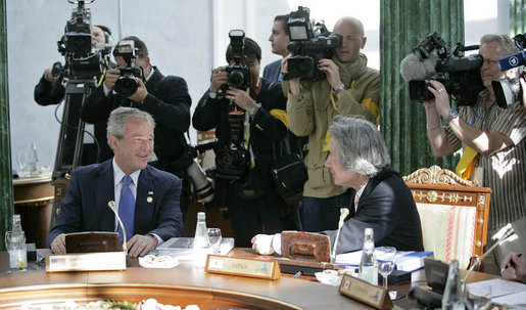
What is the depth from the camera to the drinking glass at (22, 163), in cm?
564.8
